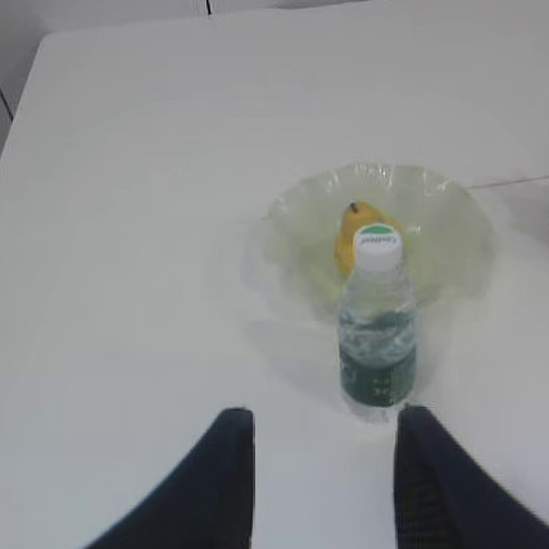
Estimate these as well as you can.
Grasp planning: width of the bottle cap near (x=379, y=244), in centimeters?
Answer:
3 centimetres.
